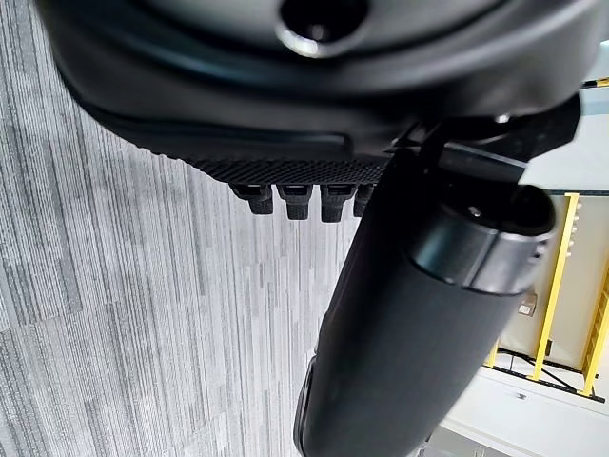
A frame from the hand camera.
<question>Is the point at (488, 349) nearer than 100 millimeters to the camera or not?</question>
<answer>yes</answer>
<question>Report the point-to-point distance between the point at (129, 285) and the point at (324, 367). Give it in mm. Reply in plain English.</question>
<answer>Going straight from the point at (129, 285) to the point at (324, 367) covers 681 millimeters.</answer>
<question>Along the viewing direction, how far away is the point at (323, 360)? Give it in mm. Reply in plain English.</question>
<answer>Measured from the camera, the point at (323, 360) is 82 millimeters away.</answer>
